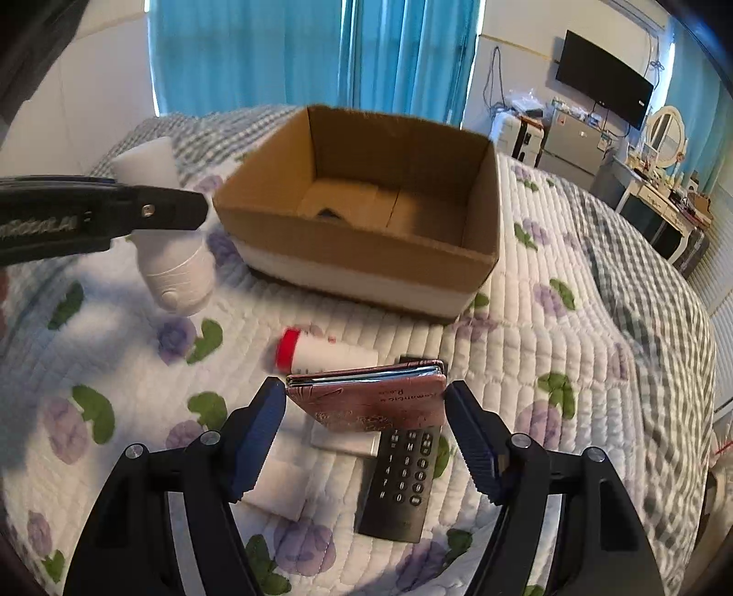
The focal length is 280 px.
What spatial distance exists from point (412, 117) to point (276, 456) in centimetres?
34.4

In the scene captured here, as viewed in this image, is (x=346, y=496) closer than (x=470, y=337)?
Yes

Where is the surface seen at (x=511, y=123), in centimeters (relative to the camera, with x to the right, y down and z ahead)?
(81.5, -103.4, 117.4)

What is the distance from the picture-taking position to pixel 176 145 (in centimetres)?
33.5

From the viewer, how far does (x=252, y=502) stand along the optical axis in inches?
5.58

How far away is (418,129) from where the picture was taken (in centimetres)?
26.3

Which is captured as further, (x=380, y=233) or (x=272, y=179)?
(x=272, y=179)

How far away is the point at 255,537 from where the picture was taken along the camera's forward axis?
13.1cm

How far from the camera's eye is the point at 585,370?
0.18m

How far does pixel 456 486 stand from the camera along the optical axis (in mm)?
171

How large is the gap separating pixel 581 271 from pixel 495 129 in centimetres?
160.8

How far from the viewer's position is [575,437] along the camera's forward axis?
0.16 m

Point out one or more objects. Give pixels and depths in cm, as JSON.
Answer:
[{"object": "black remote", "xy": [401, 480], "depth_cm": 16.4}, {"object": "pink case", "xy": [372, 404], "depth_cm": 12.6}]

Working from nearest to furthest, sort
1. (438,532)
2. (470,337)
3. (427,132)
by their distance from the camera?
(438,532)
(470,337)
(427,132)

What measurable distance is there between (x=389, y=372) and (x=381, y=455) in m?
0.10

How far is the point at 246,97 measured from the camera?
977 millimetres

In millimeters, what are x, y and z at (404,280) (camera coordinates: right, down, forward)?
(28, -20, 207)

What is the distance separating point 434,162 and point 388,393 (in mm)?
281
